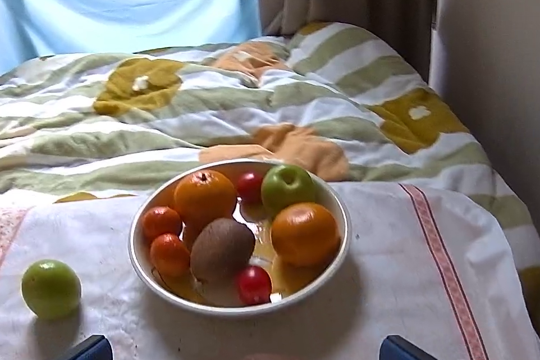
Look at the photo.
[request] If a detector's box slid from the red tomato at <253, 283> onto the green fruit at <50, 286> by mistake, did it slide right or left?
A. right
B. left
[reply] B
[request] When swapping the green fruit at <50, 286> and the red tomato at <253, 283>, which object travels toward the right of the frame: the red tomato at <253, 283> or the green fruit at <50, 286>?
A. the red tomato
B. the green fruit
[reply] B
